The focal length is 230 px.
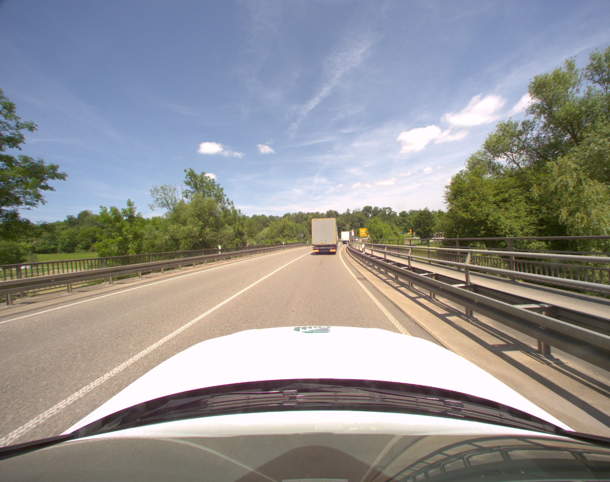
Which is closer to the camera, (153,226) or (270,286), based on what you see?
(270,286)

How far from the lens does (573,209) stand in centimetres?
1029

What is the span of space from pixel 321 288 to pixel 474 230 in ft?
41.1

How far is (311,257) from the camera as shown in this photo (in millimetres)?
20759

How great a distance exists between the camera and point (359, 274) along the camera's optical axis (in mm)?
10226

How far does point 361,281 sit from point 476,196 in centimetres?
1088

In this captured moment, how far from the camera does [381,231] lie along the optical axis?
1902 inches

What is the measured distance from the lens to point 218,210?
25.7 meters

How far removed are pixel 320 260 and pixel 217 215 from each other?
55.5ft

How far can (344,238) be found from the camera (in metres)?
70.8

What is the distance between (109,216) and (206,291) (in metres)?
19.9

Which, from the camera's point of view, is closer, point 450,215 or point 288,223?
point 450,215

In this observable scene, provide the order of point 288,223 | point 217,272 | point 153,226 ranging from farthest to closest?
1. point 288,223
2. point 153,226
3. point 217,272

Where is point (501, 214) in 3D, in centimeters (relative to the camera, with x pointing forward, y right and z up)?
(1320, 1109, 146)

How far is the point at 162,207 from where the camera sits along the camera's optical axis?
23.3 m

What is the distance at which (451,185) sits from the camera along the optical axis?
789 inches

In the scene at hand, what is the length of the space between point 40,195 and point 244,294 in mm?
14154

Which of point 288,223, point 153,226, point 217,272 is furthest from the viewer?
point 288,223

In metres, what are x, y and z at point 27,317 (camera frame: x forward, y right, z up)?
(4.79, -5.90, -1.62)

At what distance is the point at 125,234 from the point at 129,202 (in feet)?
10.3

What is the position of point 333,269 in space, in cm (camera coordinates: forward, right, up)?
(1194, 124, -155)

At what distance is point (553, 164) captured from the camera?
1062cm
